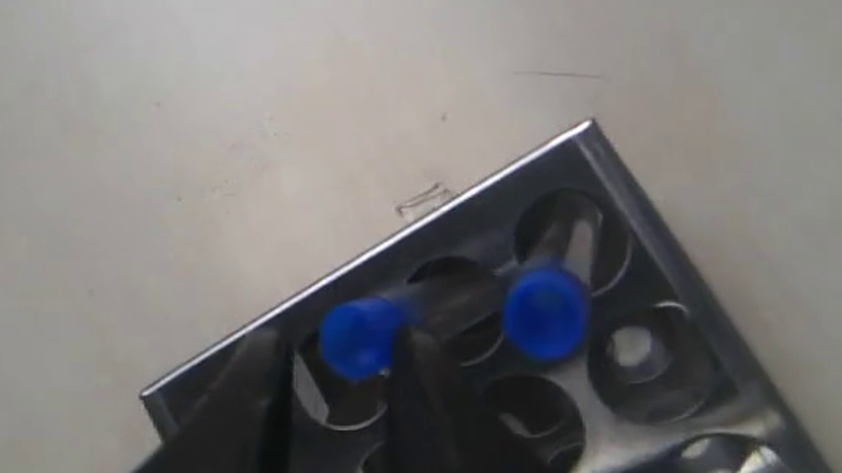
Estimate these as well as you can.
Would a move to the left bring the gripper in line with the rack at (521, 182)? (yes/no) no
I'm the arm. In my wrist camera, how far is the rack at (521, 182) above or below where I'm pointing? up: 1.9 cm
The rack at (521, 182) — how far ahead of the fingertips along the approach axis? about 3.8 cm
